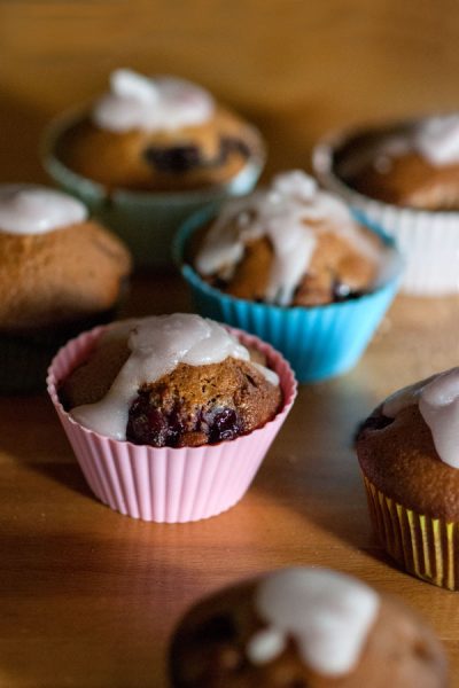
(1) Need depth of the white icing glaze at pixel (158, 361) from the camera. Report lengths in centimetres. Roughly is fine. Number only.
Solution: 44
(2) what depth is the pink silicone baking cup at pixel (166, 467) at
Report lengths in centimetres. Roughly is fine. Number only.
Solution: 44
(3) The browned muffin crust at pixel (238, 623) — depth in centimetres? Roughly is fine. Number only.
Solution: 36
(4) Between the muffin at pixel (304, 636) and the blue silicone baking cup at pixel (297, 325), how much farther out is the latter in centimetres? Roughly is fine. Number only.
Solution: 15
(5) What's the depth to the spot at pixel (414, 141) in centimetres? Roughly is fine. Number only.
Solution: 57
(6) If I'm looking through this camera, how far away is the spot at pixel (285, 531) in centimetres? Roughly is fine. Number only.
Solution: 45
(7) Please tell me the depth of the spot at pixel (199, 573) as seen from the camera. Report lengths in centimetres. Roughly is fine. Number only.
Solution: 44
